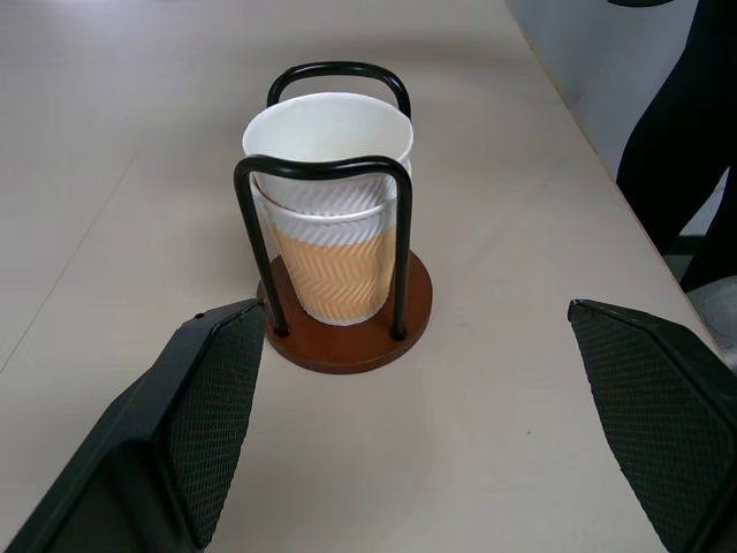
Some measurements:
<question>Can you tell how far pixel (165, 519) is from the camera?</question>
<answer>6.3 cm.</answer>
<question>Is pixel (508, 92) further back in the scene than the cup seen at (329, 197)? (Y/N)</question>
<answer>Y.</answer>
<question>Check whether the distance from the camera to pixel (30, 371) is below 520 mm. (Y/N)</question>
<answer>Y.</answer>
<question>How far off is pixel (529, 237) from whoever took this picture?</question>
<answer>30.4 cm.</answer>
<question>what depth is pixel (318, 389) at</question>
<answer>24.2 cm.</answer>
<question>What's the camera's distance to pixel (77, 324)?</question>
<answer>26.9 cm.</answer>
